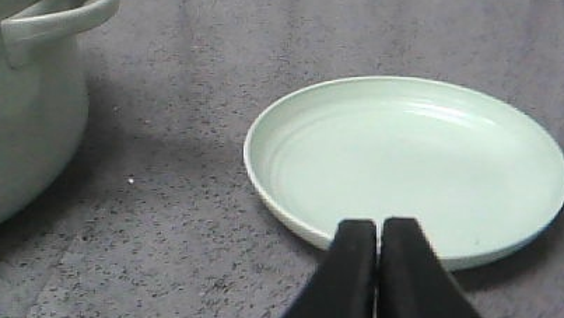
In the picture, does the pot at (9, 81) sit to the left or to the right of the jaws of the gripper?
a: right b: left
b
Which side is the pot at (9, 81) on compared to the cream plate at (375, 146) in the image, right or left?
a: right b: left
b
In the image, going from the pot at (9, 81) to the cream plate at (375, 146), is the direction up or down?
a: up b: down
b
